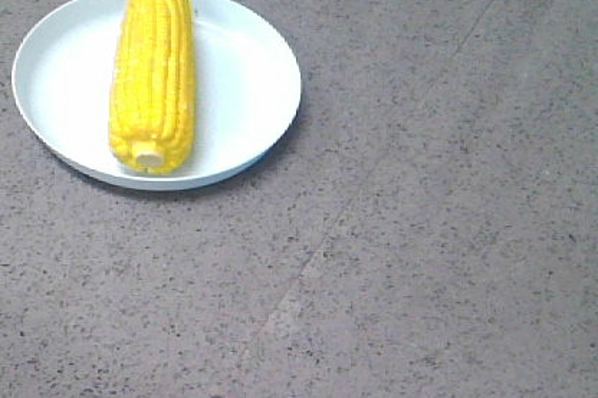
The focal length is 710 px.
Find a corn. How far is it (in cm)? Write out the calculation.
Position in the image: (151, 119)
Edges: (115, 64), (194, 64)
Size in pixels = 194 − 115 = 79 px
Physical size ≈ 4.8 cm
Depth = focal length × physical size / size in pixels = 710 × 4.8 / 79 = 43.1 cm
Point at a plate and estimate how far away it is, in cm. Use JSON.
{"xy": [246, 99], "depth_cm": 47.1}
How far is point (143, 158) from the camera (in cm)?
40.3
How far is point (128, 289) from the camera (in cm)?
38.7
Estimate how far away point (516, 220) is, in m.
0.434
